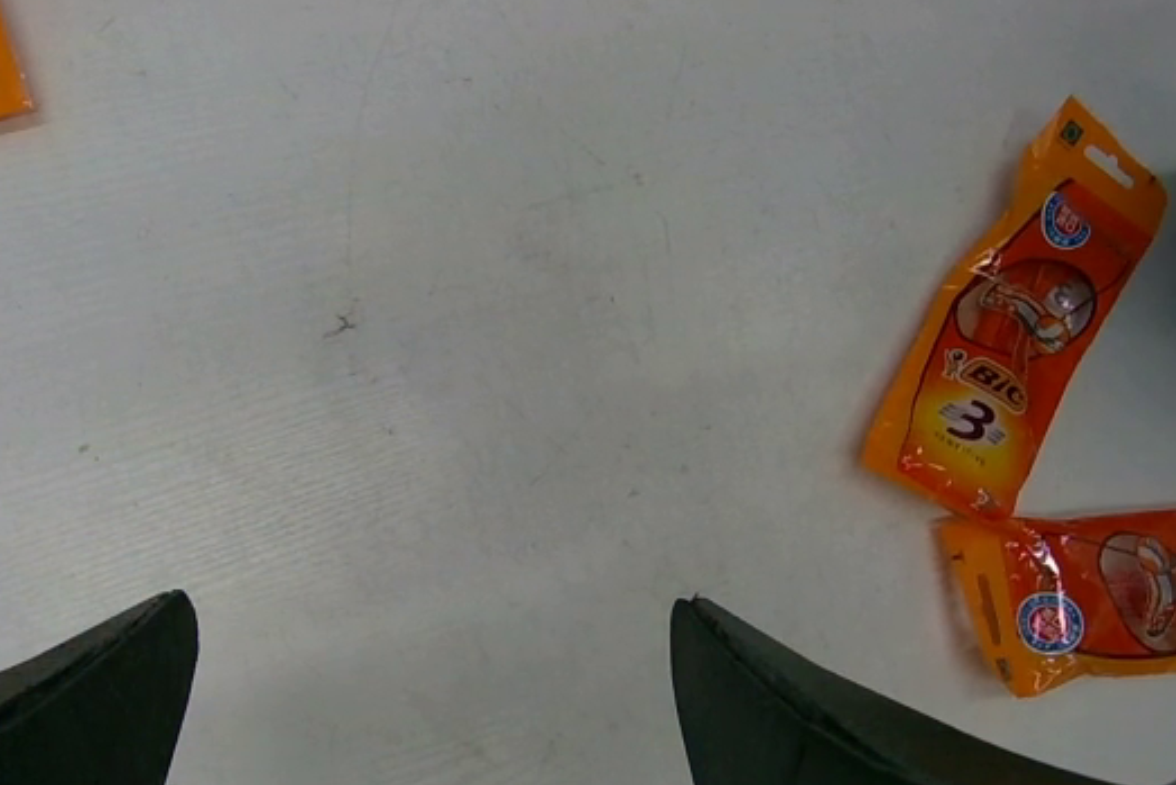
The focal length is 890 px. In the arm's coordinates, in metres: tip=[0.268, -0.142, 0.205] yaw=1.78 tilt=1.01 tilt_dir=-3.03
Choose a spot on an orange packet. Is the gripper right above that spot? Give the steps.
Orange packet: pixel (1021, 307)
Spot straight below the gripper: (380, 613)
Offset right in the picture ≈ 0.267 m
Offset up in the picture ≈ 0.130 m
Picture right, in the arm's axes = (cos(yaw), sin(yaw)) = (cos(1.78), sin(1.78)) = (-0.208, 0.978)
Picture up, in the arm's axes = (-sin(yaw), cos(yaw)) = (-0.978, -0.208)
Move = offset right × picture right + offset up × picture up = 0.267 × (-0.208, 0.978) + 0.130 × (-0.978, -0.208) = (-0.183, 0.234) m
Target = tip + move = (0.268, -0.142) + (-0.183, 0.234) = (0.085, 0.092) m
Length of the move = √((-0.183)² + 0.234²) = 0.297 m
Lined up (within 0.02 m)? 0.297 ≥ 0.02, so no
